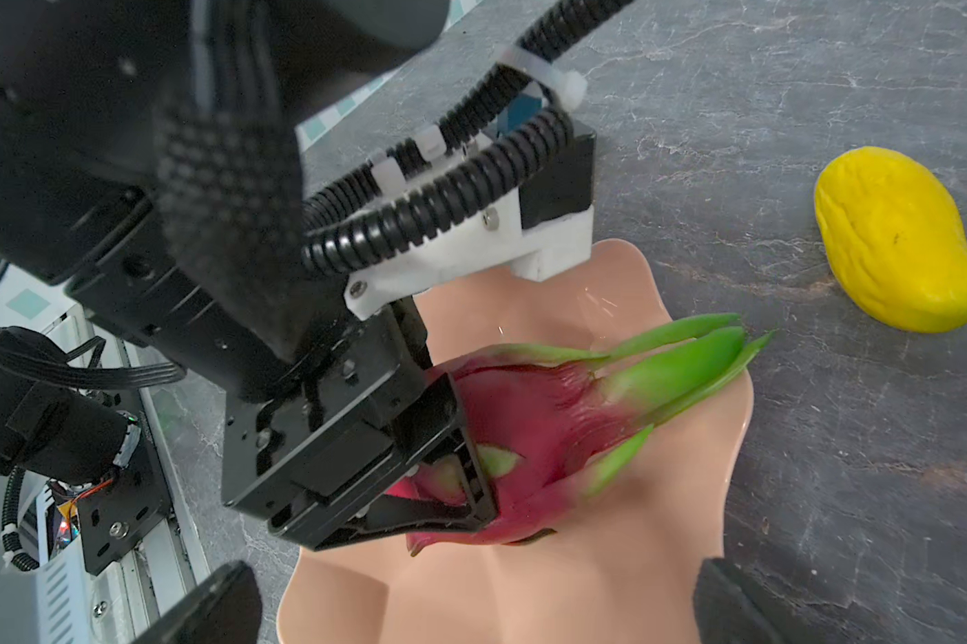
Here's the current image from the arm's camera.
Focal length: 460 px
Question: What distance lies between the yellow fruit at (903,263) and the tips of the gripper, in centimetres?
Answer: 26.7

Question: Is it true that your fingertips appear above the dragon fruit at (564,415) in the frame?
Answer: nope

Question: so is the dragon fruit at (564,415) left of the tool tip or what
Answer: nope

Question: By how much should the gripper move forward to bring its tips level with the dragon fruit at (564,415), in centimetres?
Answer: 10.1

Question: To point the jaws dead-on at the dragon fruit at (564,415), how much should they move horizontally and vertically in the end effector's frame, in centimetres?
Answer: 4.0 to the right; 3.3 down

